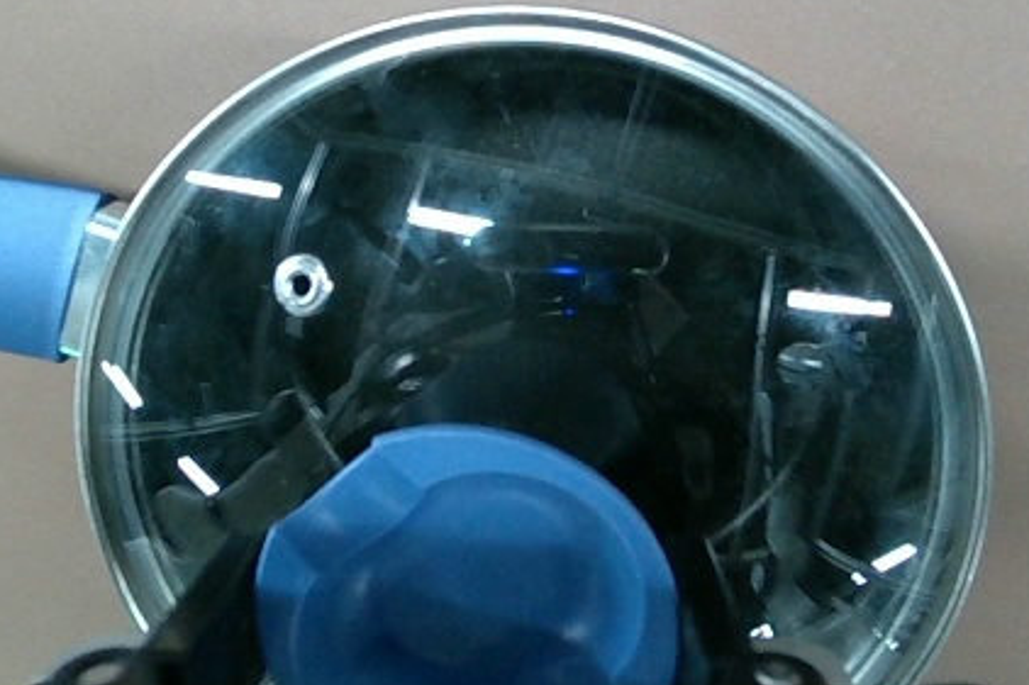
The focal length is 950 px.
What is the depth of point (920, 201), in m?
0.244
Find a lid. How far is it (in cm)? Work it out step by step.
Position in the image: (564, 230)
Opposite edges: (105, 287), (984, 389)
Size in the image = √((984 - 105)² + (389 - 287)²) = 885 px
Actual size ≈ 16.5 cm
Depth = focal length × actual size / size in the image = 950 × 16.5 / 885 = 17.7 cm
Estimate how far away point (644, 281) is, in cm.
17.8
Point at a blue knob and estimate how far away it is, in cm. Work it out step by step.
Position in the image: (466, 598)
Opposite edges: (259, 609), (676, 609)
Size in the image = 676 - 259 = 417 px
Actual size ≈ 6.0 cm
Depth = focal length × actual size / size in the image = 950 × 6.0 / 417 = 13.7 cm
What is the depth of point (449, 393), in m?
0.160
